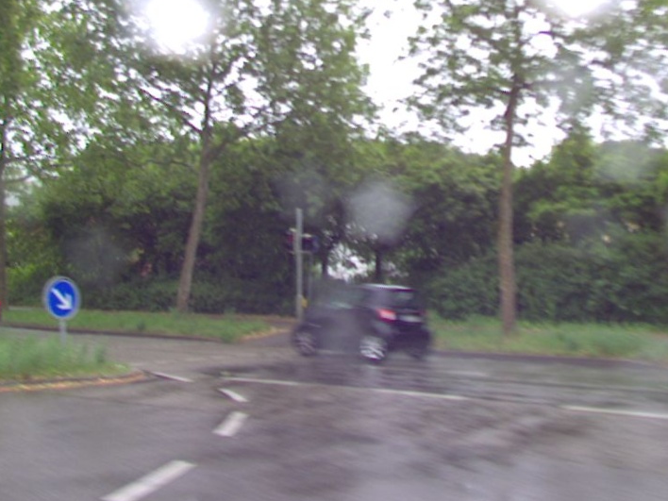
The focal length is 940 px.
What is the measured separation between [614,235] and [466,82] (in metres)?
7.43

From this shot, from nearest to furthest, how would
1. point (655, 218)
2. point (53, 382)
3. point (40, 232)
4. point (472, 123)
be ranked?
point (53, 382) < point (472, 123) < point (655, 218) < point (40, 232)

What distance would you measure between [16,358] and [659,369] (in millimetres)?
11235

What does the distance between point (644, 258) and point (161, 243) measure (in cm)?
2048

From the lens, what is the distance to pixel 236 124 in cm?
2968

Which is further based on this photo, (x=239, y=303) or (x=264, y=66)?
(x=239, y=303)

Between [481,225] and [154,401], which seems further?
[481,225]

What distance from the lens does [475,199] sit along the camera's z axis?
29504 mm

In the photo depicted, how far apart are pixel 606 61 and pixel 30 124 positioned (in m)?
28.1

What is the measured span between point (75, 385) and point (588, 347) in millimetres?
10476

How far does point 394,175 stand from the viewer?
33383mm

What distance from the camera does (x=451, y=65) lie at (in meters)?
22.0

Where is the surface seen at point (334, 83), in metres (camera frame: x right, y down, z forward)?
(0.03, -5.34, 31.00)

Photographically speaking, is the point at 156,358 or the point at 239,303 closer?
the point at 156,358

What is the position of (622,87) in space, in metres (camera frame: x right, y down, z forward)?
(5.94, -3.27, 19.29)

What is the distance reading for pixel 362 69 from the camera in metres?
27.8

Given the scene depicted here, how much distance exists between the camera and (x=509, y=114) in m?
21.2

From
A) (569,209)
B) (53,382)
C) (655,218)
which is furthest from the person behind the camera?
(655,218)

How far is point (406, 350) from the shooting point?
1815cm

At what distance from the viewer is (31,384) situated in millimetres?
14186

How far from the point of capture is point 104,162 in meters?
33.3

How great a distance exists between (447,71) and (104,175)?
15816mm

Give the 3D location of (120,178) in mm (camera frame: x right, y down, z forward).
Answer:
(-8613, -2809, 38170)
